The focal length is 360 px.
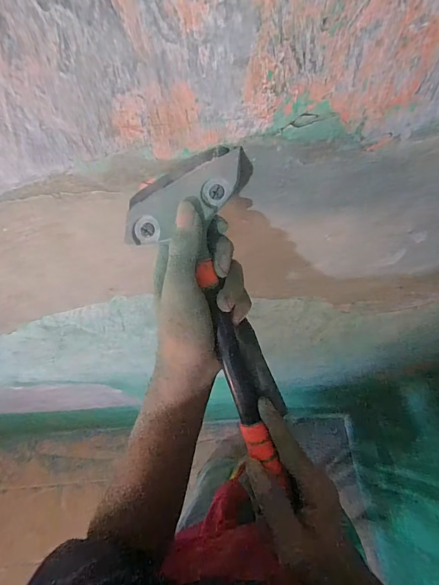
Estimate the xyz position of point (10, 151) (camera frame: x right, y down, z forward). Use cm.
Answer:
(-14.7, -9.9, 25.3)

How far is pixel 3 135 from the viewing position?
0.241 metres

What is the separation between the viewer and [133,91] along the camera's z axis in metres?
0.219

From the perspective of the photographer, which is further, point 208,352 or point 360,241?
point 360,241

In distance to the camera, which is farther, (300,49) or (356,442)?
(356,442)

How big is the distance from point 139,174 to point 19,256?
185 millimetres

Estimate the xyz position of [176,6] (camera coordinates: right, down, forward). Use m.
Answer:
(-0.021, -0.143, 0.180)

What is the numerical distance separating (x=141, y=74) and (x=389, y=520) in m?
1.667

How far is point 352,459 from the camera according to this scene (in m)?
1.652

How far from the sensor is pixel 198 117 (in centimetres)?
23.8

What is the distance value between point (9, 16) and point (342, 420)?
1.822 meters

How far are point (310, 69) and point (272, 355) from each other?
0.573 m

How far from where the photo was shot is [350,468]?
1.659 m

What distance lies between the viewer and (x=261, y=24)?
0.623ft

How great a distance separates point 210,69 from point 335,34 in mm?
71

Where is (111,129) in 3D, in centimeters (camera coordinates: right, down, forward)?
(-7.3, -11.0, 24.3)

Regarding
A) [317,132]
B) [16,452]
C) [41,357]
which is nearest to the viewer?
[317,132]

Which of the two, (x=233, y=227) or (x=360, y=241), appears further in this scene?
(x=360, y=241)

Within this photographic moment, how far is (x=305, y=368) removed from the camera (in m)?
0.830

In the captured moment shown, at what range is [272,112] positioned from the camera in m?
0.238

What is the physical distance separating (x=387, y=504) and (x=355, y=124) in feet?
5.037

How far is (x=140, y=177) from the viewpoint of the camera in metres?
0.281

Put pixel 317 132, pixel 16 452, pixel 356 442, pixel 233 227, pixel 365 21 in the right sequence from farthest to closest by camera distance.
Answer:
pixel 16 452 > pixel 356 442 > pixel 233 227 > pixel 317 132 > pixel 365 21
